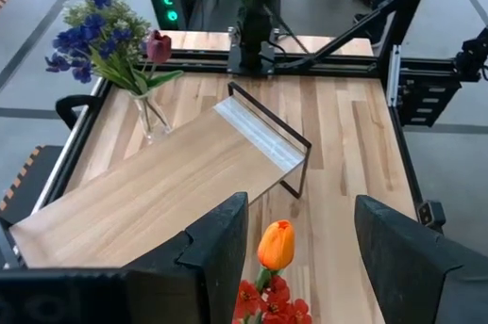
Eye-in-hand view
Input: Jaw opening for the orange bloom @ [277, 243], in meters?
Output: ~0.032 meters.
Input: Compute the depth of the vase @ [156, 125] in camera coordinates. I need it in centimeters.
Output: ~72.2 centimeters.
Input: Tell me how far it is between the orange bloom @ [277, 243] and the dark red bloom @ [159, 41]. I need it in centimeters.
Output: ~33.2 centimeters.
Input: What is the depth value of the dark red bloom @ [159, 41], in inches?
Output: ~16.9 inches.
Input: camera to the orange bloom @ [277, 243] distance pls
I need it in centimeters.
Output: ~27.0 centimeters.
